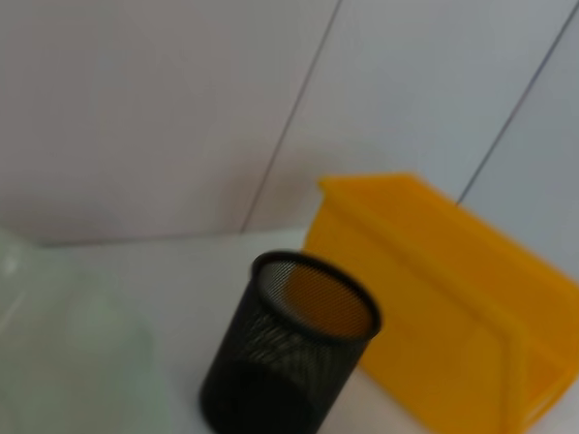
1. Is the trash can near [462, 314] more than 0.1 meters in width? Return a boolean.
true
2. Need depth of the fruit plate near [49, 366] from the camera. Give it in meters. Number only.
0.390
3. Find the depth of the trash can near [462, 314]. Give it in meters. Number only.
0.474
